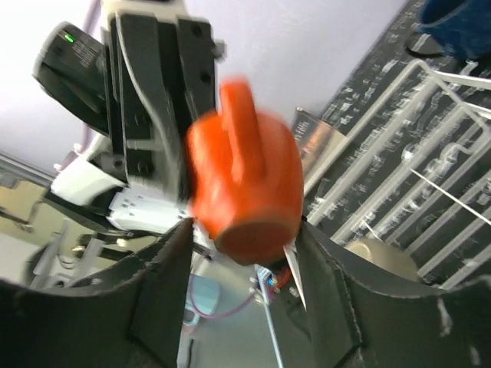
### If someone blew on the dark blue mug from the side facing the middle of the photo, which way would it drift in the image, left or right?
Right

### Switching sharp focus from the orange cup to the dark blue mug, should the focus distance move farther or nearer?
Farther

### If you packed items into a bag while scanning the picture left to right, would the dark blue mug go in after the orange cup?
Yes

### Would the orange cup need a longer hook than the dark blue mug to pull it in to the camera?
No

